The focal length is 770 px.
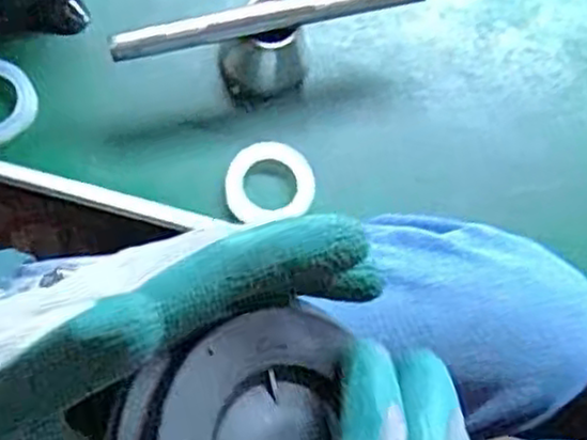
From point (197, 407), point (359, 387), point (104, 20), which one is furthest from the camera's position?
point (104, 20)

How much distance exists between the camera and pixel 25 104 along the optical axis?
1.647ft

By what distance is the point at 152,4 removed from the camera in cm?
53.7

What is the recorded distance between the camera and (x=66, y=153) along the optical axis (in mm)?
520

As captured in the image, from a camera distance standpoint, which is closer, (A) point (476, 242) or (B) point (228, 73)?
(A) point (476, 242)

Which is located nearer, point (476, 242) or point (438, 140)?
point (476, 242)

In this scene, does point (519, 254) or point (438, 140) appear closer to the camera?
point (519, 254)

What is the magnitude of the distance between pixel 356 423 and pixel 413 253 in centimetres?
16.3

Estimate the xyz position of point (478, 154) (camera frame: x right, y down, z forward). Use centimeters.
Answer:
(12.6, -4.5, 55.3)

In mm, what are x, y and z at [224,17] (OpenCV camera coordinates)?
(-44, -125, 479)

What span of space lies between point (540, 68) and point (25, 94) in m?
0.358

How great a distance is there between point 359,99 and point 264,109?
0.219 ft

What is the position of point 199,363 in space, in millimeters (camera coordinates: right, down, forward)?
(-30, 46, 242)

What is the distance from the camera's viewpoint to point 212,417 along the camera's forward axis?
0.243 m

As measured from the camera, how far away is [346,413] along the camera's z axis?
258mm

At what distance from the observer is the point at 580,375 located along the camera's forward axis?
1.316ft

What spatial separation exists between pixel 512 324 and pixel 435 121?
0.210m

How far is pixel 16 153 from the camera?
51.2cm

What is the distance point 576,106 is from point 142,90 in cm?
30.4

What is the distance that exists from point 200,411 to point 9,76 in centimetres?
34.5

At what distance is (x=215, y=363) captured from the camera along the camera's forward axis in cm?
24.6

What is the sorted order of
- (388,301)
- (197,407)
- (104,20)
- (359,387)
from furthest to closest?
1. (104,20)
2. (388,301)
3. (359,387)
4. (197,407)

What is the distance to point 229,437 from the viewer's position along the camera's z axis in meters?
0.246
